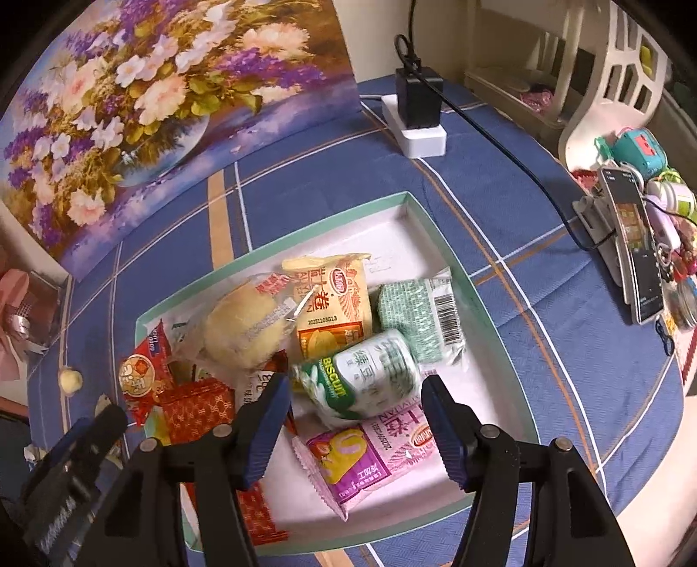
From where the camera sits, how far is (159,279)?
0.858ft

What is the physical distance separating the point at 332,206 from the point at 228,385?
188 mm

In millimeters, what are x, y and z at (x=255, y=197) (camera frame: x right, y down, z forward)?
(-111, -125, 275)

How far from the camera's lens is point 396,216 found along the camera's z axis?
228 mm

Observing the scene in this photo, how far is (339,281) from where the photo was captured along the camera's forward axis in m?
0.18

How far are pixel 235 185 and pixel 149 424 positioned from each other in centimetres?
28.9

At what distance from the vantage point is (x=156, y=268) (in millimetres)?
269

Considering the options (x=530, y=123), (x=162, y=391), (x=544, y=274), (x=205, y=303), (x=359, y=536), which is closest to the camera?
(x=359, y=536)

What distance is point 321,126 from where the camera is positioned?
1.014 ft

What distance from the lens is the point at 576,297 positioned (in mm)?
183

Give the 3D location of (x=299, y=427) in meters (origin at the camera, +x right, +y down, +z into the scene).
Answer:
(-0.038, 0.086, 0.175)

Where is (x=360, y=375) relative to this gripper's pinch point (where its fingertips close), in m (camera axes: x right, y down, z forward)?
(0.003, 0.000, 0.009)

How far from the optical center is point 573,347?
170 mm

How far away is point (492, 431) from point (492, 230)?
0.20 m

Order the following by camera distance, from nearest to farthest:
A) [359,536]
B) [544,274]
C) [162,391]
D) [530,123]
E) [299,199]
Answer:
[359,536]
[162,391]
[544,274]
[299,199]
[530,123]

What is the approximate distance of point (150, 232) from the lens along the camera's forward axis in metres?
0.30

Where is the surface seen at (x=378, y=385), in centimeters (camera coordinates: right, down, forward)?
(1.4, 4.1, 13.8)

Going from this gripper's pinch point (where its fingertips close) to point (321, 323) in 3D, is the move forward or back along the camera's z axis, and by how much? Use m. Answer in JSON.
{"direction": "forward", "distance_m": 0.045}

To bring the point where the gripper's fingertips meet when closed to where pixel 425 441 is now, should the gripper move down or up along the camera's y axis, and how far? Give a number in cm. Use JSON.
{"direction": "down", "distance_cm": 4.1}

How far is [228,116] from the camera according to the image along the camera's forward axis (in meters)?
0.25

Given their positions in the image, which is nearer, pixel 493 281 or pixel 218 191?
pixel 493 281

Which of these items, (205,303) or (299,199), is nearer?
(205,303)

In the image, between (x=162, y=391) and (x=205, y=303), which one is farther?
(x=205, y=303)

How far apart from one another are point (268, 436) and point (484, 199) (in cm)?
26.6

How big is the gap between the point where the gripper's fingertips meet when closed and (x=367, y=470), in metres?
0.06

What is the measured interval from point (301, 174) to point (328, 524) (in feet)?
1.12

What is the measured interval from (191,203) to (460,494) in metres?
0.43
